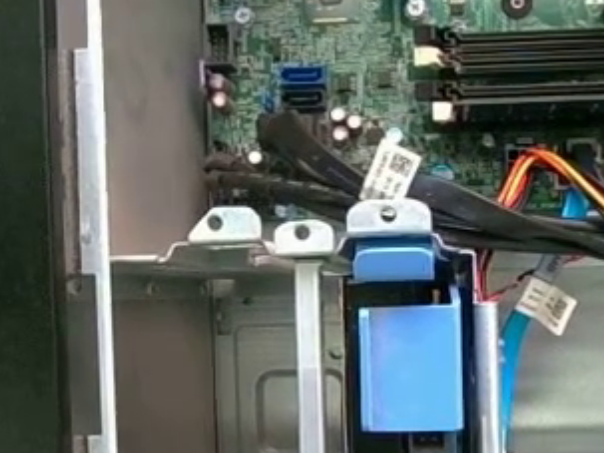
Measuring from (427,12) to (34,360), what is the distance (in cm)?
21.0

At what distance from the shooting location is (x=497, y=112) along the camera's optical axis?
0.936 feet

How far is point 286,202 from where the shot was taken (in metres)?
0.26

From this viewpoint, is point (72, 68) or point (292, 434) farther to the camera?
point (292, 434)

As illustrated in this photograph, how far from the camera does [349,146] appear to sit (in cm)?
30.6

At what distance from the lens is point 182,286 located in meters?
0.29

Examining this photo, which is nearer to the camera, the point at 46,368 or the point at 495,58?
the point at 46,368

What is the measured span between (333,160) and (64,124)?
101 millimetres

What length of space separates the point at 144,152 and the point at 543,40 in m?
0.15

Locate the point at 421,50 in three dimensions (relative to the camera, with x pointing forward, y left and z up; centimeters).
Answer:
(28.9, -4.4, 6.3)

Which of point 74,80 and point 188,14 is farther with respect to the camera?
point 188,14

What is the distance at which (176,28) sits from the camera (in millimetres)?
290

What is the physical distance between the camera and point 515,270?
0.864 ft

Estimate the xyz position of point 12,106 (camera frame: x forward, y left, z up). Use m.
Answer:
(0.161, 0.054, 0.022)

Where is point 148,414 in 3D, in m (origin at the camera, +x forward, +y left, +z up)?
(0.242, 0.046, -0.057)

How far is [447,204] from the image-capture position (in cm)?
23.6

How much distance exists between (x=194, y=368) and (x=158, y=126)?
0.09 meters

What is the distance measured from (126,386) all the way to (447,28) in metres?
0.17

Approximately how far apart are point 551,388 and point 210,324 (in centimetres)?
14.0

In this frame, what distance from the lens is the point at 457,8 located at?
0.30 m

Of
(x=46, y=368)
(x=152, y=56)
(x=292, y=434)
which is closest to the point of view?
(x=46, y=368)

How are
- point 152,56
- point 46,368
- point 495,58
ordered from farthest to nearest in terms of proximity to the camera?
1. point 495,58
2. point 152,56
3. point 46,368

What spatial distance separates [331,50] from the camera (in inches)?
12.30
